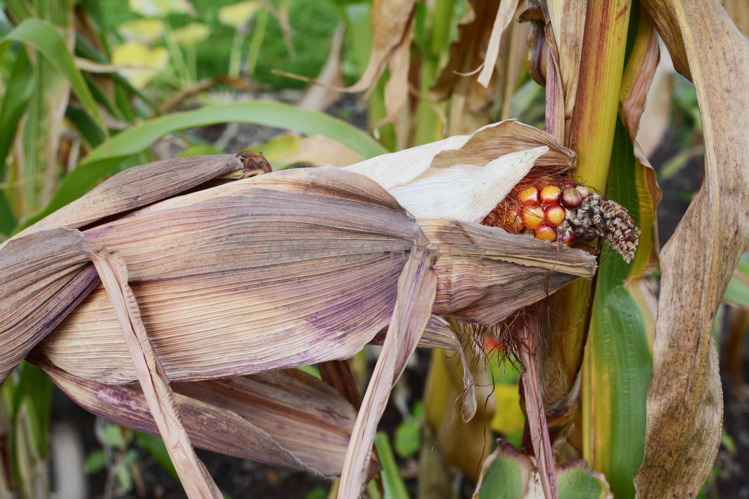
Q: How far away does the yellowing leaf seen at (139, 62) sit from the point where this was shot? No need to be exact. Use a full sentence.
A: The scene depth at the yellowing leaf seen at (139, 62) is 74 centimetres.
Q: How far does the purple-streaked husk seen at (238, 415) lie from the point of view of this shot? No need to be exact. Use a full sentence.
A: The depth of the purple-streaked husk seen at (238, 415) is 27 centimetres.
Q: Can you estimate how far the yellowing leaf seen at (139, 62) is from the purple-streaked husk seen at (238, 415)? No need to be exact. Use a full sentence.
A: Taking depth into account, the purple-streaked husk seen at (238, 415) and the yellowing leaf seen at (139, 62) are 55 centimetres apart.
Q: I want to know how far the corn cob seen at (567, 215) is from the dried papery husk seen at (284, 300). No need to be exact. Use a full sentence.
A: Taking depth into account, the corn cob seen at (567, 215) and the dried papery husk seen at (284, 300) are 10 centimetres apart.
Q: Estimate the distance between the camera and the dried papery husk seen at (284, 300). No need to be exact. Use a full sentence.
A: The distance between the lens and the dried papery husk seen at (284, 300) is 25 centimetres.
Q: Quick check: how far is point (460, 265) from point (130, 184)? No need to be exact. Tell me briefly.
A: distance from point (460, 265) to point (130, 184) is roughly 12 centimetres
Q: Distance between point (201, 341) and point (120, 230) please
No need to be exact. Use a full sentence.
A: A string stretched from point (201, 341) to point (120, 230) would measure 5 centimetres.
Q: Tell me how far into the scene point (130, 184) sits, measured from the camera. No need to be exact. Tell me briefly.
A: From the lens, point (130, 184) is about 26 centimetres away.
